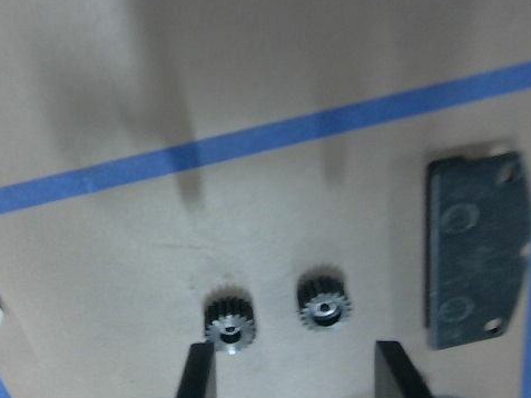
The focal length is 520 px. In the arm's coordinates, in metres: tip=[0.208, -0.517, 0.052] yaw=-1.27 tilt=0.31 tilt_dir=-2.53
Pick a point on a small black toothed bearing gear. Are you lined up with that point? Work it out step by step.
Small black toothed bearing gear: at (324, 305)
Where the gripper would land: (271, 273)
Offset right in the picture ≈ 0.022 m
Offset up in the picture ≈ -0.015 m
Picture right, in the arm's axes = (cos(yaw), sin(yaw)) = (cos(-1.27), sin(-1.27)) = (0.296, -0.955)
Picture up, in the arm's axes = (-sin(yaw), cos(yaw)) = (0.955, 0.296)
Move = offset right × picture right + offset up × picture up = 0.022 × (0.296, -0.955) + (-0.015) × (0.955, 0.296) = (-0.008, -0.025) m
Goal = tip + move = (0.208, -0.517) + (-0.008, -0.025) = (0.200, -0.542) m
Length of the move = √((-0.008)² + (-0.025)²) = 0.026 m
Lined up (within 0.02 m)? 0.026 ≥ 0.02, so no
